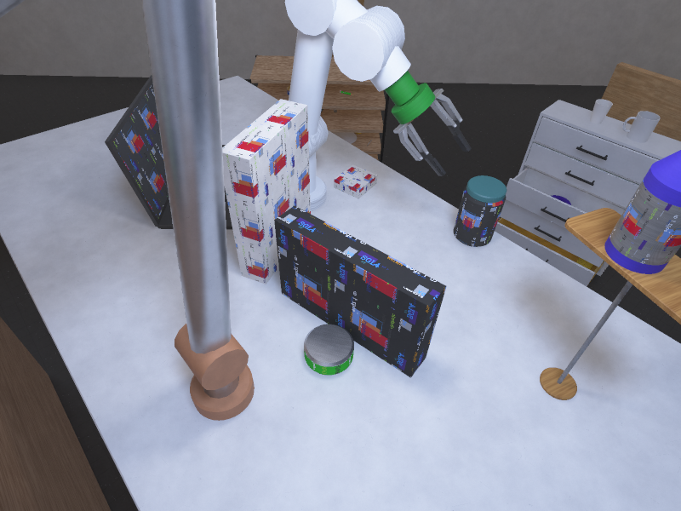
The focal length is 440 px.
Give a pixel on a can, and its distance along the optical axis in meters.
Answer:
[329, 349], 0.739 meters

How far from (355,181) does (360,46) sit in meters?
0.419

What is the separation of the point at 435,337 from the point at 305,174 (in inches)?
16.11

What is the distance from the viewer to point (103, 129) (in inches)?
51.07

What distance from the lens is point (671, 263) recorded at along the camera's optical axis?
0.533 metres

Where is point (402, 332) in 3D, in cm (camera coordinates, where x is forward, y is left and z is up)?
(68.6, -9.5, -11.9)

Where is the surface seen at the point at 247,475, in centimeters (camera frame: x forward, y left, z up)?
(62.7, 13.1, -31.0)

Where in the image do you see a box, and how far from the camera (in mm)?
(266, 183), 761 mm

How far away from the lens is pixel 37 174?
113.1 cm

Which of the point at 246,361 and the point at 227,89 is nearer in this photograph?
the point at 246,361

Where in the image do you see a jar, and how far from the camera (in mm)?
[479,210], 906 mm

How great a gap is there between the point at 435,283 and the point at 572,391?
312 millimetres

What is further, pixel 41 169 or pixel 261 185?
pixel 41 169

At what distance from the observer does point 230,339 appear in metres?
0.615

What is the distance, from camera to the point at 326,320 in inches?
32.09

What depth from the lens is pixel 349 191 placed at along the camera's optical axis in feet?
3.595

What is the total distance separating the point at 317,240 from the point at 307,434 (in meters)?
0.296

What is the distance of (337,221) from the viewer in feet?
3.381

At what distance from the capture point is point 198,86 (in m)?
0.375

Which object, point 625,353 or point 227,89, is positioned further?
point 227,89
